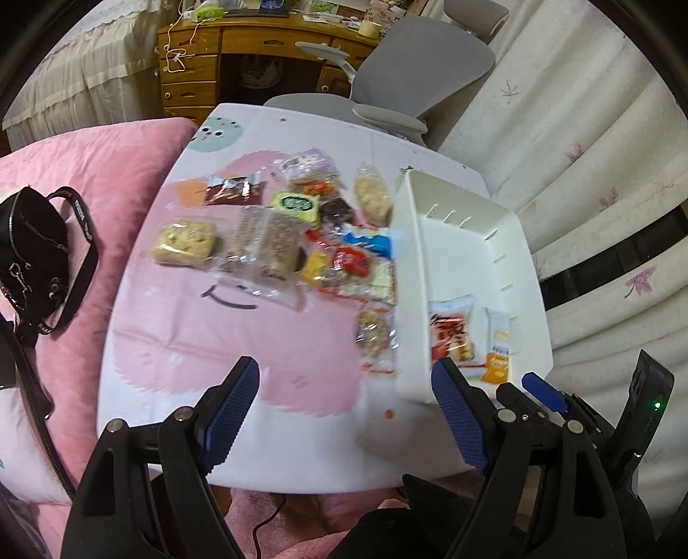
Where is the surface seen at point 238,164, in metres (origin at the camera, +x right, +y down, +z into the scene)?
(-0.172, -0.211, 0.379)

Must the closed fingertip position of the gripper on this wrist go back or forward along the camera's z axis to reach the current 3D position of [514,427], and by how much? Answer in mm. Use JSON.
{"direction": "back", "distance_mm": 68}

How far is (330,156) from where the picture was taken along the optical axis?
440 millimetres

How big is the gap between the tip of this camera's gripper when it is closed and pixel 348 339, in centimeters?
19.4

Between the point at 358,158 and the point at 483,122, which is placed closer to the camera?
the point at 358,158

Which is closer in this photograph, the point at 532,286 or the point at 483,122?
the point at 532,286

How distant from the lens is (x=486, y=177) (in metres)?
0.588

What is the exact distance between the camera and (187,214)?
0.321 meters

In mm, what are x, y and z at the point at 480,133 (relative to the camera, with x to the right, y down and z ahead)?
(357, -410, 531)

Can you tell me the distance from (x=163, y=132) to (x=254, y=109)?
0.310 m

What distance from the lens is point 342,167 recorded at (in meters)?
0.437

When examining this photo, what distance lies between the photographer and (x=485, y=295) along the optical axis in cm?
41.9

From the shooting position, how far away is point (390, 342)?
0.324 m

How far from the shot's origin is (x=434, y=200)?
0.405 metres

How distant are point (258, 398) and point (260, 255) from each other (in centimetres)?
16.0

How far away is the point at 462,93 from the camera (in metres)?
0.548

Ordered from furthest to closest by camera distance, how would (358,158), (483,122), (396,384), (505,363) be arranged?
1. (483,122)
2. (358,158)
3. (505,363)
4. (396,384)

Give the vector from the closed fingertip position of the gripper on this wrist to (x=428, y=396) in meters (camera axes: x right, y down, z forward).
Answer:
(0.085, 0.069, 0.107)

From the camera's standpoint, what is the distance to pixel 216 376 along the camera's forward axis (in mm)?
262

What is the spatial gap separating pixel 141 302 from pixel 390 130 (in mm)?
631

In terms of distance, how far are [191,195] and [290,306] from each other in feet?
0.766

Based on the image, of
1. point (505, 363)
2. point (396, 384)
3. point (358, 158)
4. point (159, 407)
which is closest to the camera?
point (159, 407)

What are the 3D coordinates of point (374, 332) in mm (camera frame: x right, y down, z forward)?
(37, 48, 306)

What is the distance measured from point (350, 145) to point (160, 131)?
21.28 inches

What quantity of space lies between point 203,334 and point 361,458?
0.777ft

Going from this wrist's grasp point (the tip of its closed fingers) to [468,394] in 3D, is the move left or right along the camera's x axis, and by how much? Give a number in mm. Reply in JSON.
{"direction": "right", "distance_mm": 46}

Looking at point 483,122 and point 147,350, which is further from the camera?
point 483,122
